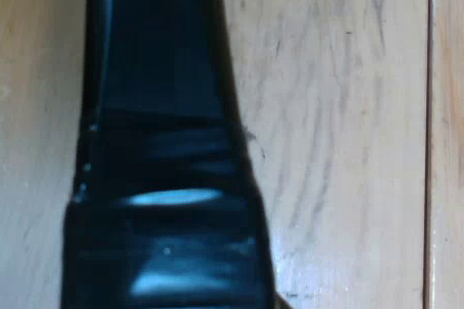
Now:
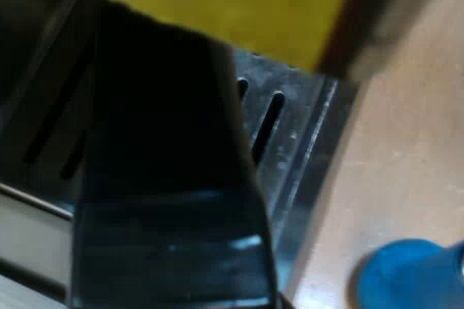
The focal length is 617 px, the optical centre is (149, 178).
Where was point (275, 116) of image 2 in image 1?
out of view
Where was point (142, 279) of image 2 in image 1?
moved
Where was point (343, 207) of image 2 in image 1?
out of view
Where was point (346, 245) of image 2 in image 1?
out of view
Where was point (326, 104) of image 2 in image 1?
out of view
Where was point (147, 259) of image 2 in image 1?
moved
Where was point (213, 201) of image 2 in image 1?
moved
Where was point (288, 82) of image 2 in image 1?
out of view
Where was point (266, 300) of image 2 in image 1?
on the gripper
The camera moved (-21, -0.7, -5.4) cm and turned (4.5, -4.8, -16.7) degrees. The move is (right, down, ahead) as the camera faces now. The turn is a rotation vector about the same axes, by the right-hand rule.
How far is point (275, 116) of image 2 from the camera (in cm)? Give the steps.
Same point in image 1: out of view, so can't triangulate
Estimated depth ≈ 25.1 cm
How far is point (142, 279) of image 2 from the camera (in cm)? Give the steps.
Same point in image 1: it moved, so can't triangulate
Estimated depth ≈ 7.9 cm
